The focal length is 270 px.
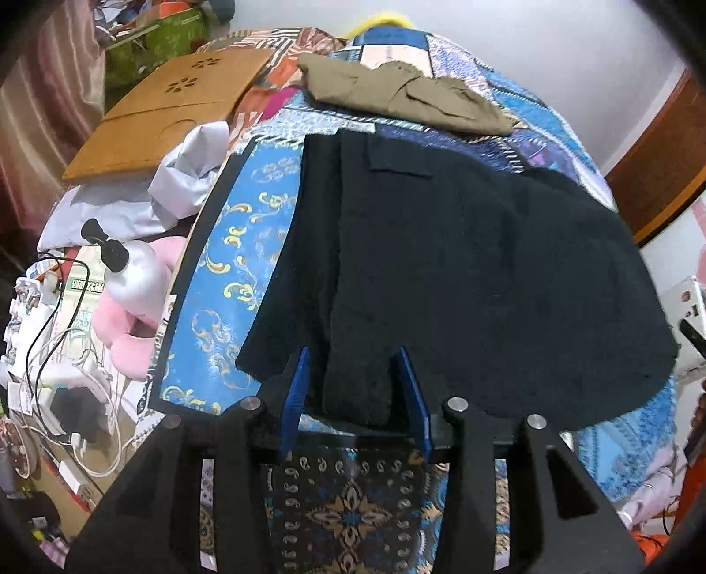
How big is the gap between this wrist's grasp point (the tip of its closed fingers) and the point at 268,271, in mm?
65

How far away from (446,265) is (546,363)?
3.32 inches

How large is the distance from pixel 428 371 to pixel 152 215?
0.412 meters

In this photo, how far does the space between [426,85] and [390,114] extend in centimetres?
12.0

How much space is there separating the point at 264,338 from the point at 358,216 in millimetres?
82

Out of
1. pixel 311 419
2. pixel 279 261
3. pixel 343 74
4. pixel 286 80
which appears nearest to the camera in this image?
pixel 311 419

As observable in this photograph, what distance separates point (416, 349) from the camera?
121mm

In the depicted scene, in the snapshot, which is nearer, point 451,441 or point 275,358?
point 451,441

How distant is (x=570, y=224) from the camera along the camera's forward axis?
0.161m

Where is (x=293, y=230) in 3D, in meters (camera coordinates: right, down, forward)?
(-0.035, -0.032, 0.152)

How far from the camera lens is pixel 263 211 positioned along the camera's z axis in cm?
16.1

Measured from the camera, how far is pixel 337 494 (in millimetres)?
102

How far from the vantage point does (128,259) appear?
18.7 centimetres

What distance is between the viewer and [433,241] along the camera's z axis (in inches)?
5.77

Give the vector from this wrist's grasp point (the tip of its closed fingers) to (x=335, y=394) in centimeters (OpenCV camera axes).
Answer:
(-0.8, 1.1, -2.3)

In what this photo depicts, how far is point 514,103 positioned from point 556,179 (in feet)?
1.568

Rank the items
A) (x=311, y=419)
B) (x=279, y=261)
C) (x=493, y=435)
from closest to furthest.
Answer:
(x=493, y=435) < (x=311, y=419) < (x=279, y=261)

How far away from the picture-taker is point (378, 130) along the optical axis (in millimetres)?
291

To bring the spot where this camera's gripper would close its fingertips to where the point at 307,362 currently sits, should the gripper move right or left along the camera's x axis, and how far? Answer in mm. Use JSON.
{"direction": "left", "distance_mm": 19}

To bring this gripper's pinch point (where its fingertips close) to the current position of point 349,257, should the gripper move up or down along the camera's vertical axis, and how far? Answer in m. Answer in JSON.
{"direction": "up", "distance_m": 0.049}

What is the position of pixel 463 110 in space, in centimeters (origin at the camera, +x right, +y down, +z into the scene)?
(17.5, -27.9, 34.3)

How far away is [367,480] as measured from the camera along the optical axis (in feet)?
0.354

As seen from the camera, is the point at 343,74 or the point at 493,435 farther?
the point at 343,74

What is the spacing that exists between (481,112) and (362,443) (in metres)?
0.486

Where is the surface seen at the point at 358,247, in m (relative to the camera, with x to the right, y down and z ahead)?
(0.002, -0.019, 0.139)

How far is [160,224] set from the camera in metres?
0.316
